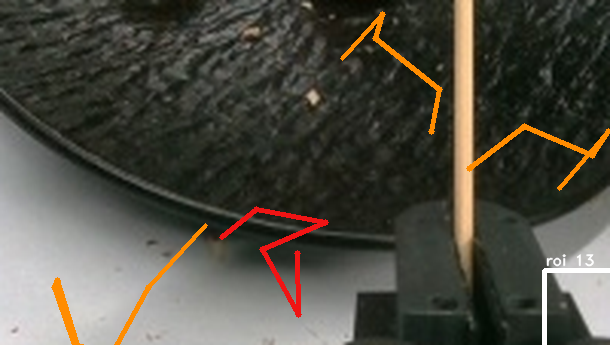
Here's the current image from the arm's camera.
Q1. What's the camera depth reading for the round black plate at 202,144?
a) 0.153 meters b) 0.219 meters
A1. a) 0.153 meters

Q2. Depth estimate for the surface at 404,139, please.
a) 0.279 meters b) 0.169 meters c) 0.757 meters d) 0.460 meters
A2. b) 0.169 meters

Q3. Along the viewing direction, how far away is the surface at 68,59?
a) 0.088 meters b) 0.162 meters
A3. b) 0.162 meters

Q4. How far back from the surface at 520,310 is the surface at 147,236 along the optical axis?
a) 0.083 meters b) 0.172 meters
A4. a) 0.083 meters

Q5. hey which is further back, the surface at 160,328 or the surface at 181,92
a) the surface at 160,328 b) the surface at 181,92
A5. b) the surface at 181,92

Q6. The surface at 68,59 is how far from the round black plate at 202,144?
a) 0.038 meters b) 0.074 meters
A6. a) 0.038 meters

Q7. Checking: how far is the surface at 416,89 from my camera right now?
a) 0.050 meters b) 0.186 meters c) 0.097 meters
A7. b) 0.186 meters

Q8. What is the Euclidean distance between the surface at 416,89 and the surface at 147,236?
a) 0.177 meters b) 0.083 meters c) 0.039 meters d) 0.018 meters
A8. b) 0.083 meters

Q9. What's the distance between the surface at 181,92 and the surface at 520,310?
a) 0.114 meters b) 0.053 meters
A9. a) 0.114 meters

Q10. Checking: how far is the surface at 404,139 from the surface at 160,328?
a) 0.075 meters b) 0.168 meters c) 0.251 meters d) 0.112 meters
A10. a) 0.075 meters

